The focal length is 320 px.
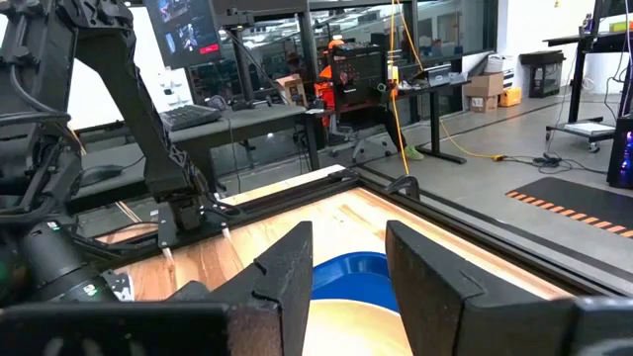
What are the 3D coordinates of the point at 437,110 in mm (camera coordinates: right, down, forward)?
(1137, -669, 3179)

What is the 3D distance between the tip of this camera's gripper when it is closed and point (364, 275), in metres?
0.355

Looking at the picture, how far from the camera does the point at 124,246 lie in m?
0.569

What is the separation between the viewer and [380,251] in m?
0.487

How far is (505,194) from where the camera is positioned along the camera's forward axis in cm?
233.7

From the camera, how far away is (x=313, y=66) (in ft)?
11.371

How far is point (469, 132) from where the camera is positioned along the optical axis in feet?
12.812

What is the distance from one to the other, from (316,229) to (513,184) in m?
2.406

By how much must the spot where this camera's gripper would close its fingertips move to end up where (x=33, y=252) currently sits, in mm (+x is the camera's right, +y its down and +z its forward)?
(-226, 37, 127)

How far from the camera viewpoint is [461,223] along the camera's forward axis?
504 mm

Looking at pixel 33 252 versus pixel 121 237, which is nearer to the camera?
pixel 33 252

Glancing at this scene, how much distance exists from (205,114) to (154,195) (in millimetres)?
504

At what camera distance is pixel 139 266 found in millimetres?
542

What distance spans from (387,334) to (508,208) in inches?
85.37

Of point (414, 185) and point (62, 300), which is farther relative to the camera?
point (414, 185)

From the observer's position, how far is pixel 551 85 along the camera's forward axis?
483.7cm

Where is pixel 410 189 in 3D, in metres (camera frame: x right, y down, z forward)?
(0.180, 0.024, 0.658)

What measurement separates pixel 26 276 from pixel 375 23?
4.014 m

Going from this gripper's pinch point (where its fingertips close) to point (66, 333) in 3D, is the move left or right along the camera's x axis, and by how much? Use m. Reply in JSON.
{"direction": "left", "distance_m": 0.039}

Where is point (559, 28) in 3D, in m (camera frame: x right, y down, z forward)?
(3.169, -2.007, 4.270)

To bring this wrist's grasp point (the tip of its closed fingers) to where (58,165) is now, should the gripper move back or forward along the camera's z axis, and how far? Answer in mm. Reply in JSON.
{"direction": "forward", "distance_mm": 151}

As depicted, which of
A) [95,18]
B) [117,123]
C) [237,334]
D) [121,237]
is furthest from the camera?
[117,123]

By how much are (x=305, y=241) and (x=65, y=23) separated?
0.398 m

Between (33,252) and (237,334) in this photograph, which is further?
(33,252)

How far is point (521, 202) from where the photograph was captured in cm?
219.9

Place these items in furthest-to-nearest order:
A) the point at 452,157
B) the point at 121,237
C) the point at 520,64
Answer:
the point at 520,64 > the point at 452,157 > the point at 121,237

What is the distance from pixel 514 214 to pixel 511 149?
1326 mm
